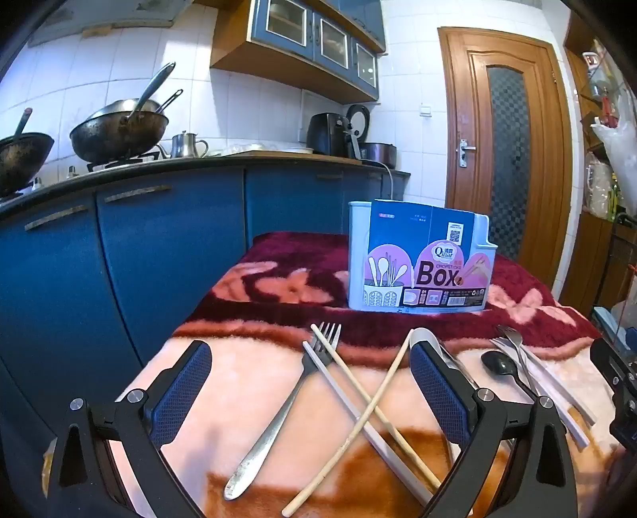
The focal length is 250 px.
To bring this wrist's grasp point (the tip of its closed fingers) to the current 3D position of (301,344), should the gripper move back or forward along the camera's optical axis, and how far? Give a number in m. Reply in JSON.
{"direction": "forward", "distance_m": 0.079}

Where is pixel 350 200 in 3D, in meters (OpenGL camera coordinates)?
(0.161, 0.310, -1.017)

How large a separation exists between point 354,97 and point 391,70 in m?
0.38

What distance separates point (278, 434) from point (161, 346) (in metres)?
0.53

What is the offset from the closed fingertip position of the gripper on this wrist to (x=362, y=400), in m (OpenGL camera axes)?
(0.035, -0.055, -0.023)

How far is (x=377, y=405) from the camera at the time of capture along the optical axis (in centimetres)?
14.8

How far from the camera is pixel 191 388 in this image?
8.3 centimetres

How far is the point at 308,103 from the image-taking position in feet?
4.24

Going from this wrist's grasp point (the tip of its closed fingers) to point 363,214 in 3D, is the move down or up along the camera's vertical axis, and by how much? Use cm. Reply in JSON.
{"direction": "up", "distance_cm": 9.4}

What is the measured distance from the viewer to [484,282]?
251mm

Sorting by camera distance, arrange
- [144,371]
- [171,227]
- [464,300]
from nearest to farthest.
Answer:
[144,371], [464,300], [171,227]

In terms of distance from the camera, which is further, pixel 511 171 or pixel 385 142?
pixel 385 142

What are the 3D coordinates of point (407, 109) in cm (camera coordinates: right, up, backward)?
(62.8, 108.9, -129.0)

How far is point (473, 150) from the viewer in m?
1.11

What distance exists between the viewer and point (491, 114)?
944 millimetres

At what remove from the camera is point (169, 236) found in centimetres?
47.8

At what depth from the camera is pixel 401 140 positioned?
1402 mm

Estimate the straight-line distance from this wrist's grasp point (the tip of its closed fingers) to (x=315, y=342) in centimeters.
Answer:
8.4

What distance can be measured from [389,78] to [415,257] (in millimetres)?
1739

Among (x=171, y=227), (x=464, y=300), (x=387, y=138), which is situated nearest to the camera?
(x=464, y=300)

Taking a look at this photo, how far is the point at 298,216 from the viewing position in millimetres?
790

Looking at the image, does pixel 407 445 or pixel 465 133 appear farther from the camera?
pixel 465 133

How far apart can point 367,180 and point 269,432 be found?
113.3 cm

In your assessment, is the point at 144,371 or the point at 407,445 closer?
the point at 407,445

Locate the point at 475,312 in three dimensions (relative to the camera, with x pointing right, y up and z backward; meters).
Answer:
(0.199, -0.049, -0.251)

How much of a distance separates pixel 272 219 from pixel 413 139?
1.24m

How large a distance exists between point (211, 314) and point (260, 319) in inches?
2.33
